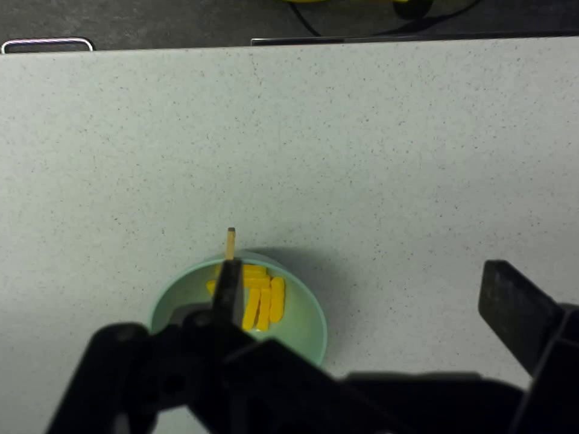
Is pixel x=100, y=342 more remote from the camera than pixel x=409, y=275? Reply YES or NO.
NO
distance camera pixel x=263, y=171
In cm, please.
approximately 43.7 cm
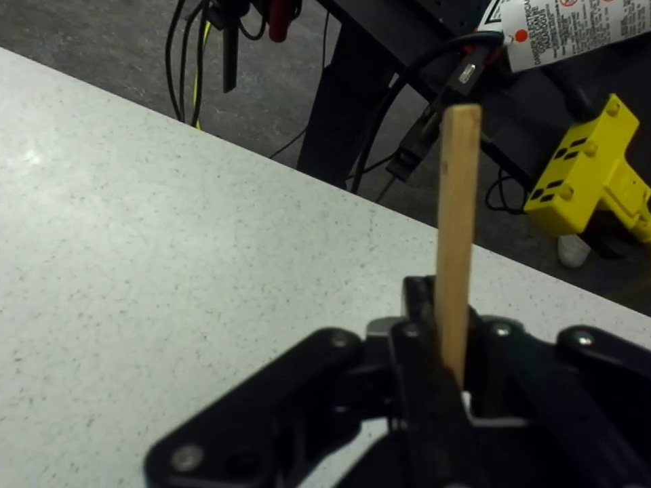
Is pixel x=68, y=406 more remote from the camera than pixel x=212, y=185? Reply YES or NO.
NO
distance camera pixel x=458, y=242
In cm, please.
approximately 11.8 cm
